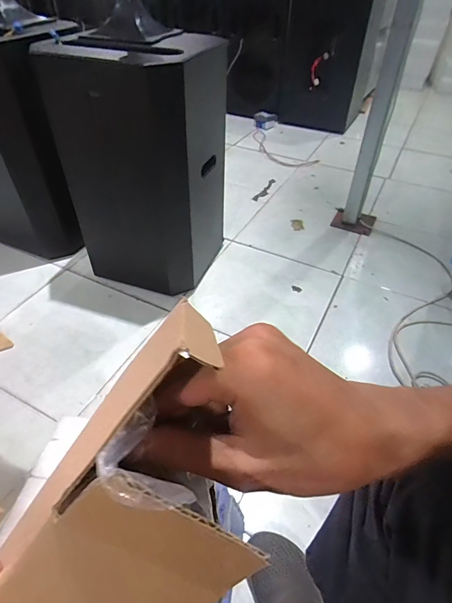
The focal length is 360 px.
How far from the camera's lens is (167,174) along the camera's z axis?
0.834 meters

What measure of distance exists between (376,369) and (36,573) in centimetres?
92.2

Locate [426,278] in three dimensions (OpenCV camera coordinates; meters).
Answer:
(0.634, -0.073, 1.154)

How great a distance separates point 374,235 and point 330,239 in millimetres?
178

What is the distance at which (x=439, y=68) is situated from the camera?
7.369 ft

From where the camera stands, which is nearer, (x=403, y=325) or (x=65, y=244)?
(x=403, y=325)

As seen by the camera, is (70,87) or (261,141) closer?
(70,87)

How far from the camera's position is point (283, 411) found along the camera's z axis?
152 millimetres

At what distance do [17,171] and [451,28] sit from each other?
96.63 inches

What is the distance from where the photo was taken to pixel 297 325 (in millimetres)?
1047

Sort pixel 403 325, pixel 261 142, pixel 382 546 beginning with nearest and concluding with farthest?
pixel 382 546 → pixel 403 325 → pixel 261 142

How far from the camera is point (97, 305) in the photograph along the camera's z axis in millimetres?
1058

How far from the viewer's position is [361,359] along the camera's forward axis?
3.150ft

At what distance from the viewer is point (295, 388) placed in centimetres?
15.8

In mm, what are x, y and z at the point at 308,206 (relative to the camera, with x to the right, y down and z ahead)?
(320, -367, 1408)

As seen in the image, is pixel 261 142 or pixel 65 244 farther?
pixel 261 142

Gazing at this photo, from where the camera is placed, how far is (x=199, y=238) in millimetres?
1128

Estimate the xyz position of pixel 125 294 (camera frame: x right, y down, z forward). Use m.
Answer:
(-0.299, -0.020, 1.084)

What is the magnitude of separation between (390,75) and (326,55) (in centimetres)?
88.2

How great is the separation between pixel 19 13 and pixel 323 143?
1409 mm

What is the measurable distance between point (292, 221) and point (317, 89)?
36.79 inches

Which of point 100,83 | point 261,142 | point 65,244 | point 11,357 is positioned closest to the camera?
point 100,83

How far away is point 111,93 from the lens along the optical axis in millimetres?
731
